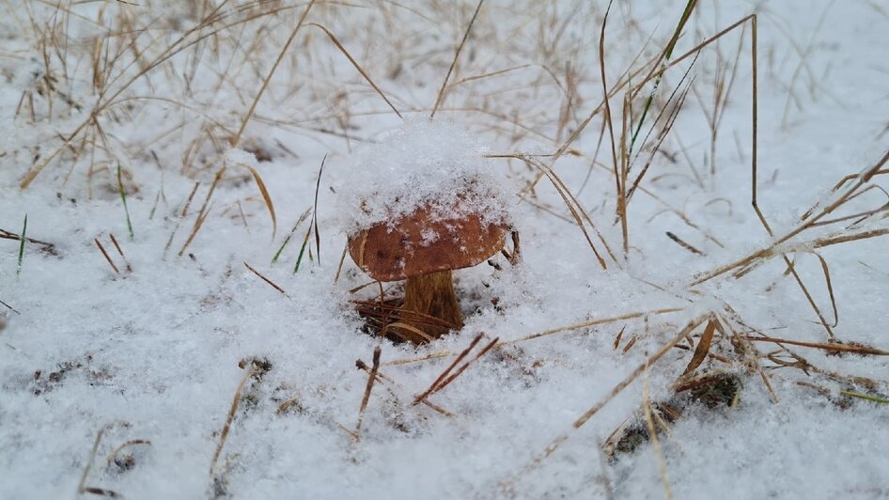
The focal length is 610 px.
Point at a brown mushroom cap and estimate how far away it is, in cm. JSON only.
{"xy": [424, 243], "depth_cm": 21.8}
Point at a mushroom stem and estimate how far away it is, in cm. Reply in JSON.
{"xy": [432, 302], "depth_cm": 26.0}
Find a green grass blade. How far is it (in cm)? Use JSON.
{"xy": [124, 201], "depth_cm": 28.0}
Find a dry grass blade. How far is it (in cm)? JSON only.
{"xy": [544, 333], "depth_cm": 21.2}
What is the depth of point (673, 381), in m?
0.214
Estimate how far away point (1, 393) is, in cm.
20.9
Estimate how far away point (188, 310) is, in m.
0.252
